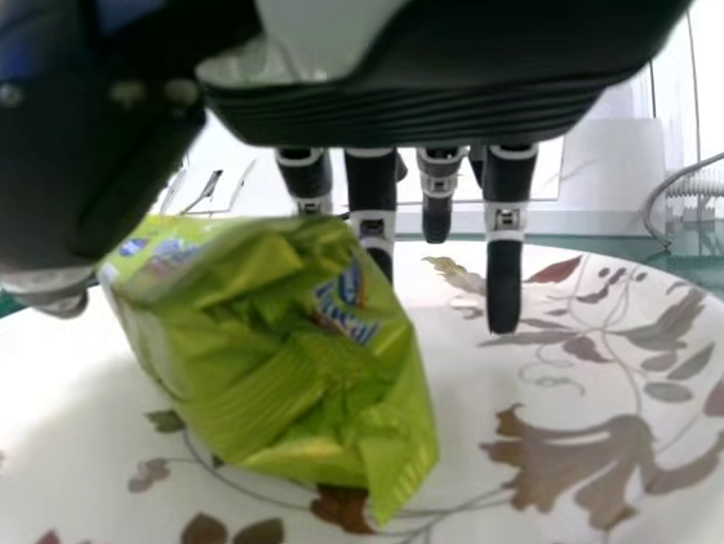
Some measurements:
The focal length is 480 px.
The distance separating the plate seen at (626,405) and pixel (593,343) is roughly 44 mm.
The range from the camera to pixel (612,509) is 69 mm.
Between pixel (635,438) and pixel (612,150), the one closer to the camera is pixel (635,438).
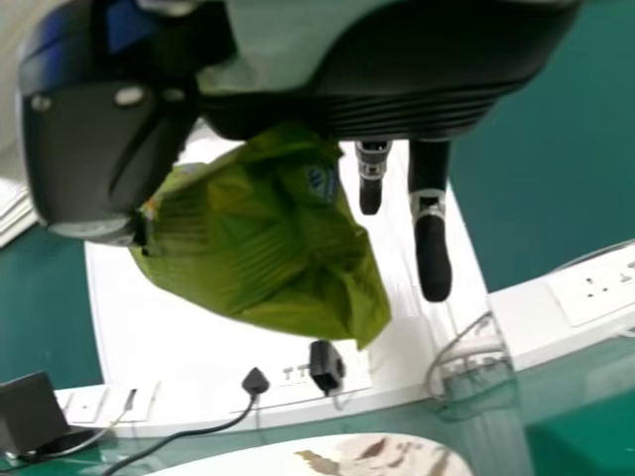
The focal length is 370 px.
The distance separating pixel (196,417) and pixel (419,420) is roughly 348 mm.
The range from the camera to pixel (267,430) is 478 mm.
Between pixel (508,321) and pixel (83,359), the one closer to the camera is pixel (508,321).
